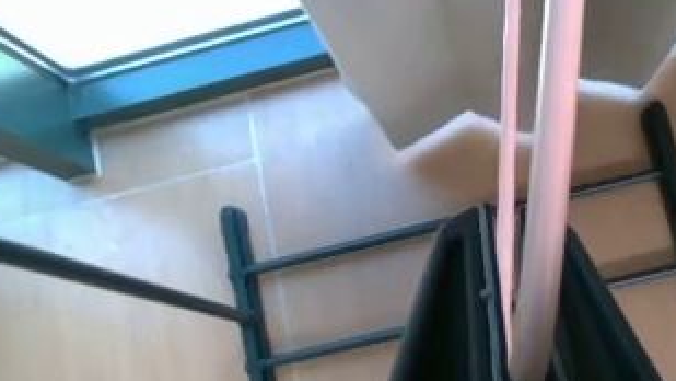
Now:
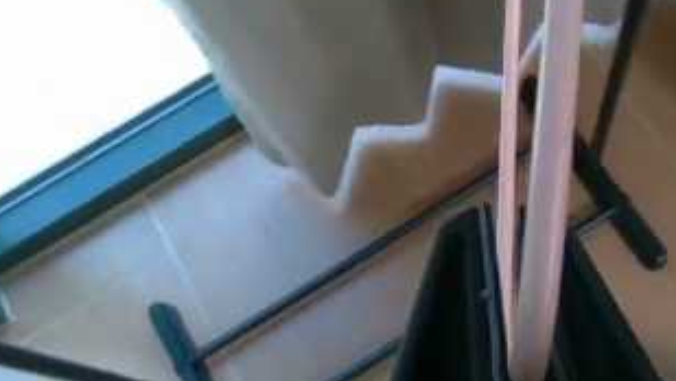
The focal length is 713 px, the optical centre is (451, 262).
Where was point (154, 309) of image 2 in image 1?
[226, 212]
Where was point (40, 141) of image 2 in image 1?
[166, 19]
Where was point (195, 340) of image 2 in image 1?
[255, 253]
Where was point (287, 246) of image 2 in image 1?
[366, 191]
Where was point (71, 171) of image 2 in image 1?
[187, 52]
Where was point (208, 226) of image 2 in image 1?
[299, 146]
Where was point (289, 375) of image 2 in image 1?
[330, 314]
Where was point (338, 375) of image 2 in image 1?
[373, 331]
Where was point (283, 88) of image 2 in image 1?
[403, 64]
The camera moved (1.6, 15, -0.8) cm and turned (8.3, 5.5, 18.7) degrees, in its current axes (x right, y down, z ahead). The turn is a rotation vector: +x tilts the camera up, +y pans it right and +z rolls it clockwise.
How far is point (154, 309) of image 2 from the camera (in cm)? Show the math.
In image 1: (226, 212)
Lens distortion: small
Corrected for the turn = (226, 212) rotated by (-8.3, -5.5, -18.7) degrees = (160, 403)
Shift in y = 403 - 309 = 94 px
Pixels from centre = 403 - 262 = 141 px
Depth = (focal length * move down - pixels from centre * move ahead) / shift = (713 * 15 - 141 * (-0.8)) / 94 = (10695 - (-112.8)) / 94 = 10807.8 / 94 = 115.0 cm
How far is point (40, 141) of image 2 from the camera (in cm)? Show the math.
In image 1: (166, 19)
Lens distortion: small
Corrected for the turn = (166, 19) rotated by (-8.3, -5.5, -18.7) degrees = (45, 235)
Shift in y = 235 - 141 = 94 px
Pixels from centre = 235 - 262 = -27 px
Depth = (focal length * move down - pixels from centre * move ahead) / shift = (713 * 15 - (-27) * (-0.8)) / 94 = (10695 - 21.6) / 94 = 10673.4 / 94 = 113.5 cm
